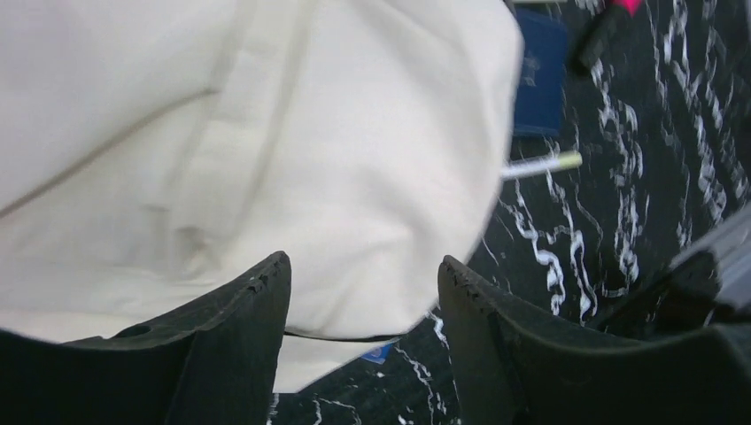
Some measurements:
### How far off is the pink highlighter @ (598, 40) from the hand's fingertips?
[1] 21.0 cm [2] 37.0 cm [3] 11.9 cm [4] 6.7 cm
[2] 37.0 cm

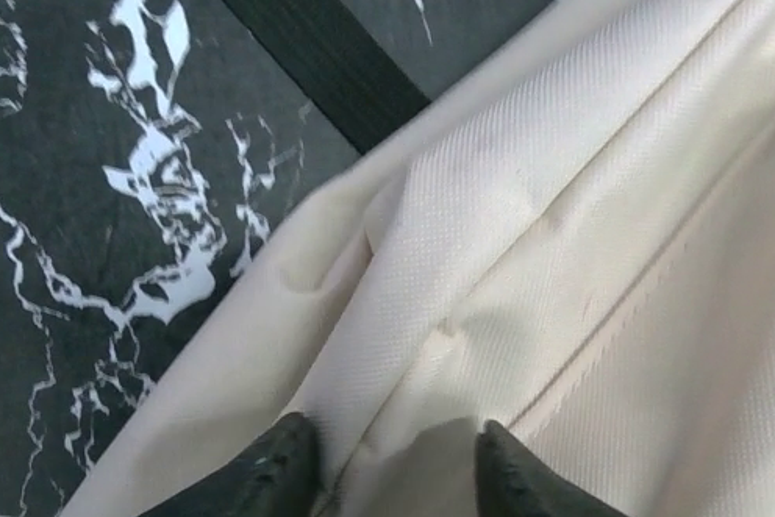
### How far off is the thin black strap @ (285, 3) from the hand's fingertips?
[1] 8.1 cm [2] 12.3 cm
[2] 12.3 cm

